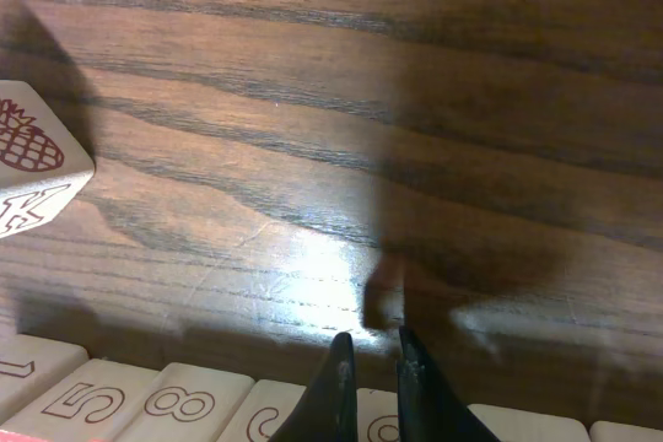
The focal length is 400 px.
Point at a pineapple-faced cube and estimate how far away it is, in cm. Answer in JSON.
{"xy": [11, 160], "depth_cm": 9.0}
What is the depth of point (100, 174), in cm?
11.0
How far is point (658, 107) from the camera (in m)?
0.077
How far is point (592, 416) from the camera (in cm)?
10.0
